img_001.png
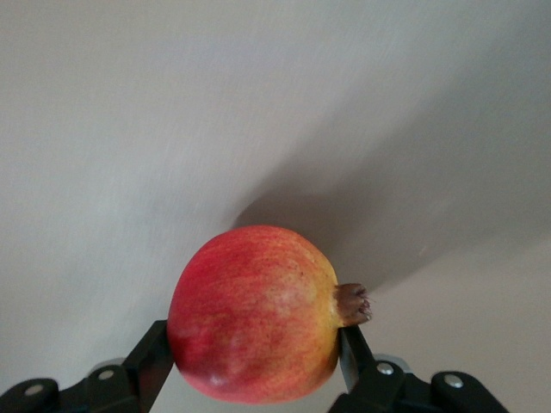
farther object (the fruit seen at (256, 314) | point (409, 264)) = Point (409, 264)
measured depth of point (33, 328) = 21.8 cm
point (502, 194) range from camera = 16.2 cm
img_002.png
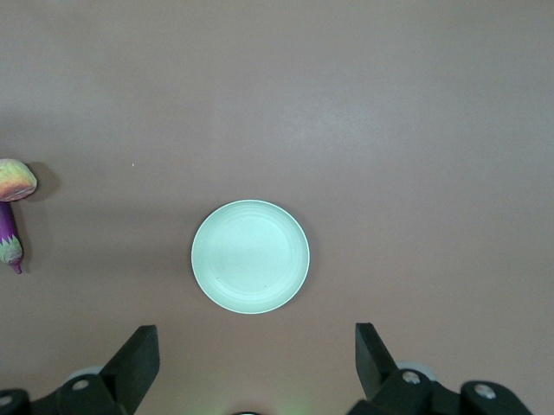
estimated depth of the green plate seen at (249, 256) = 65.2 cm
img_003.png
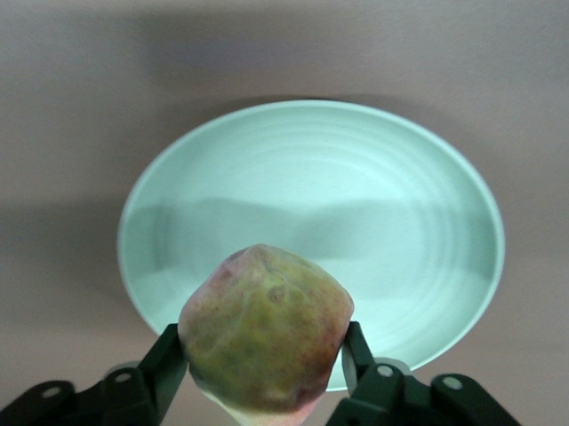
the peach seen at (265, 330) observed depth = 12.6 cm
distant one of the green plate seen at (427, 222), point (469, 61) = The green plate seen at (427, 222)
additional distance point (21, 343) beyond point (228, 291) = 15.7 cm
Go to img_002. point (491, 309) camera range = 68.5 cm
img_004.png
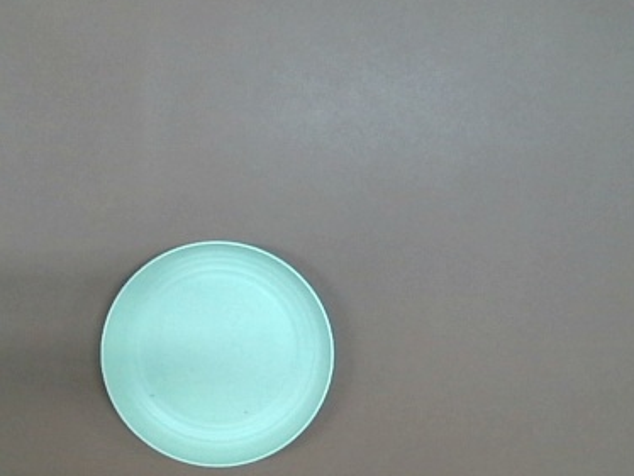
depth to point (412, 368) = 66.4 cm
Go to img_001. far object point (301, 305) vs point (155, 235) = Point (155, 235)
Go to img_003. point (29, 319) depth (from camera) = 27.9 cm
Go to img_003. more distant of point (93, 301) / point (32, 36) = Point (93, 301)
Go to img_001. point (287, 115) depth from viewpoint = 16.0 cm
